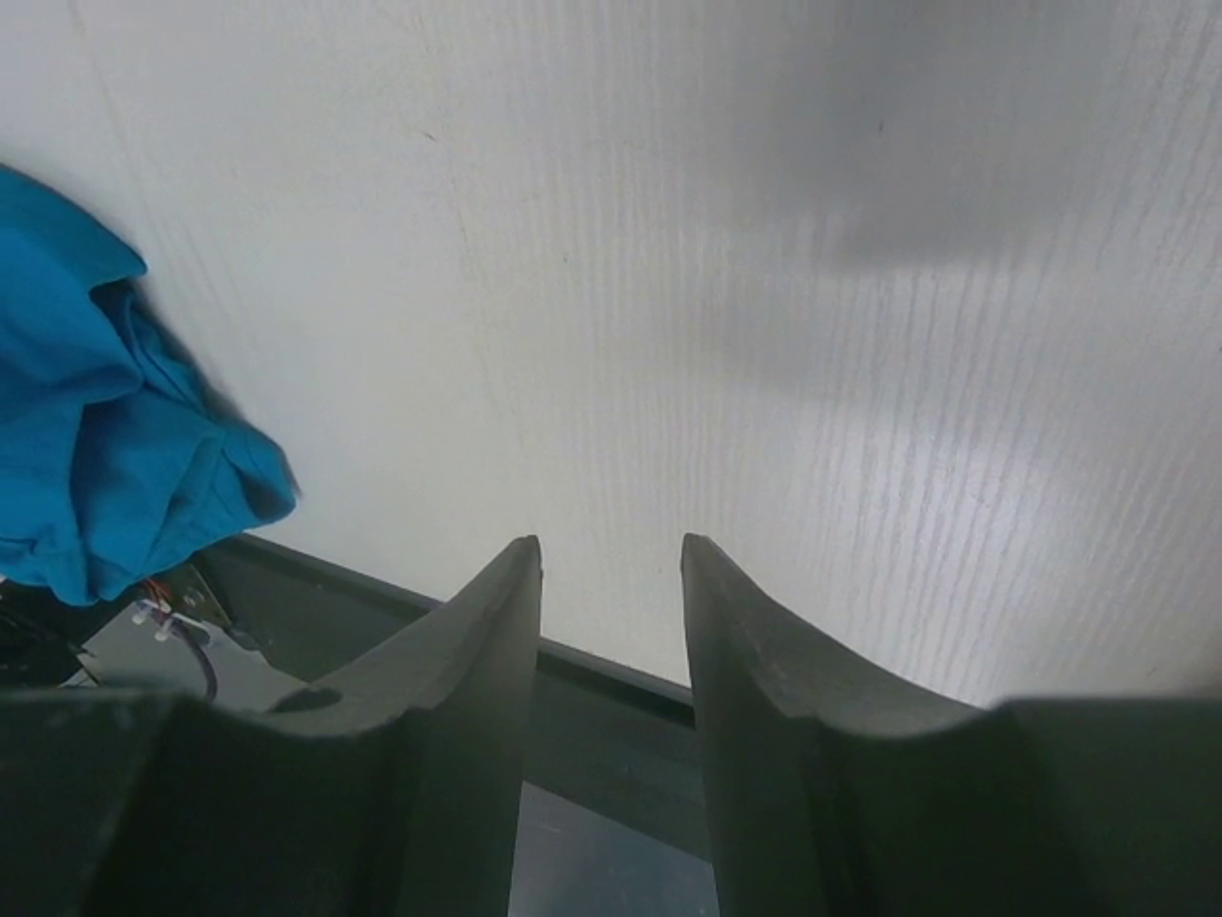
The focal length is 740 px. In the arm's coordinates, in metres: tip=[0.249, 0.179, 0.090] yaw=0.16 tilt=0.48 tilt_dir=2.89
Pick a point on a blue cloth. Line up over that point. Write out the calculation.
Blue cloth: at (125, 478)
Going straight down, the gripper lands at: (743, 365)
Error right in the picture ≈ -0.235 m
Error up in the picture ≈ -0.081 m
Picture right, in the arm's axes = (cos(yaw), sin(yaw)) = (cos(0.16), sin(0.16)) = (0.987, 0.159)
Picture up, in the arm's axes = (-sin(yaw), cos(yaw)) = (-0.159, 0.987)
Move = error right × picture right + error up × picture up = -0.235 × (0.987, 0.159) + (-0.081) × (-0.159, 0.987) = (-0.219, -0.117) m
New position = tip + move = (0.249, 0.179) + (-0.219, -0.117) = (0.030, 0.062) m
Distance to move = √((-0.219)² + (-0.117)²) = 0.248 m
Lined up before moving (within 0.02 m)? 0.248 ≥ 0.02, so no
